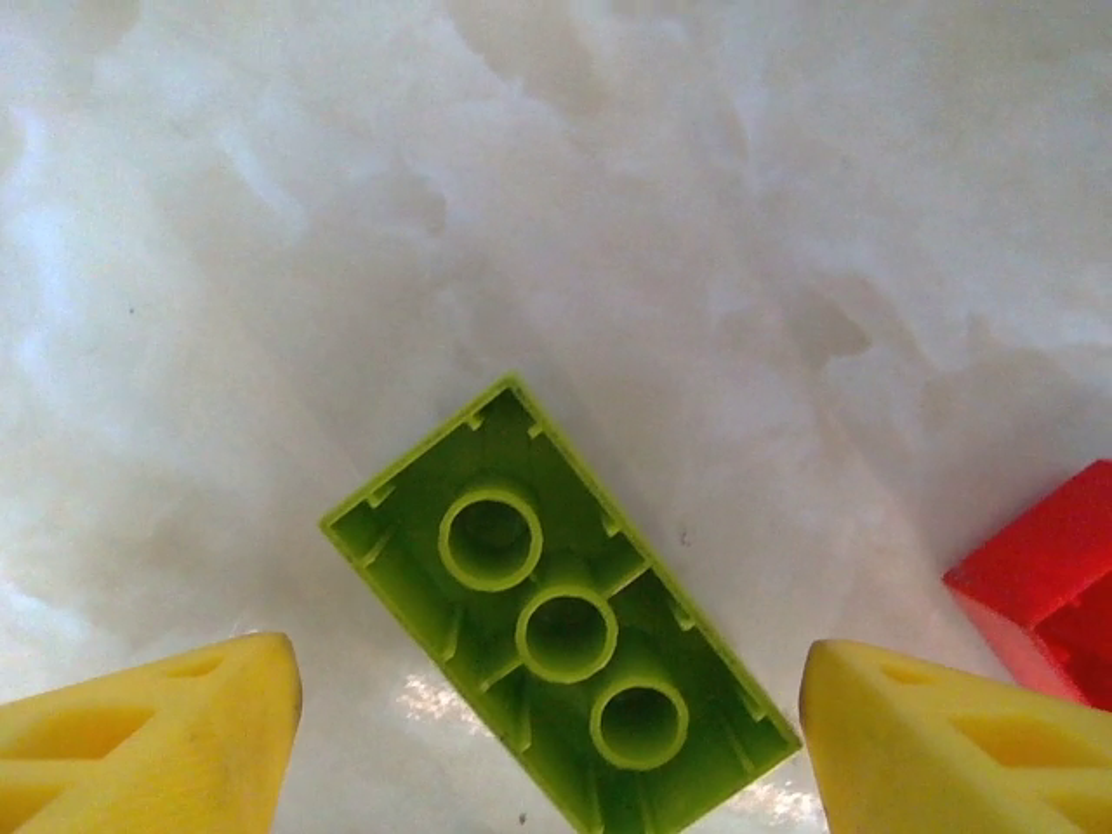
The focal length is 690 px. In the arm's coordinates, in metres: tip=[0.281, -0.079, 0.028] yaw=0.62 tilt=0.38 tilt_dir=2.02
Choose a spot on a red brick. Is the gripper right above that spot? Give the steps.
Red brick: pixel (1050, 582)
Where the gripper would land: (549, 668)
Gap right in the picture ~ 0.068 m
Gap up in the picture ~ 0.013 m
Picture right, in the arm's axes = (cos(yaw), sin(yaw)) = (cos(0.62), sin(0.62)) = (0.814, 0.581)
Picture up, in the arm's axes = (-sin(yaw), cos(yaw)) = (-0.581, 0.814)
Move = gap right * picture right + gap up * picture up = 0.068 * (0.814, 0.581) + 0.013 * (-0.581, 0.814) = (0.048, 0.050) m
Target = tip + move = (0.281, -0.079) + (0.048, 0.050) = (0.329, -0.029) m
Distance to move = sqrt(0.048**2 + 0.050**2) = 0.069 m
Lined up (within 0.02 m)? 0.069 >= 0.02, so no
